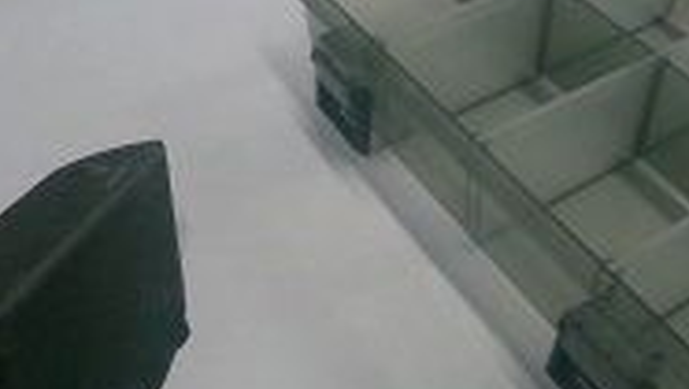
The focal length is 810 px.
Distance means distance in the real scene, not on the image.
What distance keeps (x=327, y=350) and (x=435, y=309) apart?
1.20 inches

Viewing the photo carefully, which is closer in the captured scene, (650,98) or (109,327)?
(109,327)

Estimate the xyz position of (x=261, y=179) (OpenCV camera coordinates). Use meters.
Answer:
(-0.024, -0.004, 0.252)

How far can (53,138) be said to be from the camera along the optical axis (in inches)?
10.70

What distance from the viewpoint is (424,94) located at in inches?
8.34

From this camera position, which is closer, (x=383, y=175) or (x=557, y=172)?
(x=557, y=172)

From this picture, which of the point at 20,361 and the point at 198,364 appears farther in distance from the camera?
the point at 198,364

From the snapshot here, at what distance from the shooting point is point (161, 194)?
98 mm

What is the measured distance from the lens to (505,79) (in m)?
0.266

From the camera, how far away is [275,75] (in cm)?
28.5

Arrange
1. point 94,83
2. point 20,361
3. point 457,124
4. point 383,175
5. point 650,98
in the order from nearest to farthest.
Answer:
point 20,361 → point 457,124 → point 650,98 → point 383,175 → point 94,83

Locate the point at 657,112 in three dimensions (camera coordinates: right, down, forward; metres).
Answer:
(0.092, -0.024, 0.227)

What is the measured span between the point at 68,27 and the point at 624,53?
0.203 meters

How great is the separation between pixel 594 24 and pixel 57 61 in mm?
187

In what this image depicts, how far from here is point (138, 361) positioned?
9.3cm

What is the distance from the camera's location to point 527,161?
21.4cm

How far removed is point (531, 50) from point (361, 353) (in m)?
0.120

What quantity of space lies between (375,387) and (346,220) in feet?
0.182

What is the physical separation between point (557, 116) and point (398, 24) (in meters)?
0.097

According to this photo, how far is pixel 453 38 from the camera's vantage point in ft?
0.795

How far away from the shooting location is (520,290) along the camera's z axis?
0.212 metres

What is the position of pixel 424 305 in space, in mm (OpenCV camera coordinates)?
(22, 30, 216)

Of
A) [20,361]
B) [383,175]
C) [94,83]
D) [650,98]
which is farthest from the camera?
[94,83]
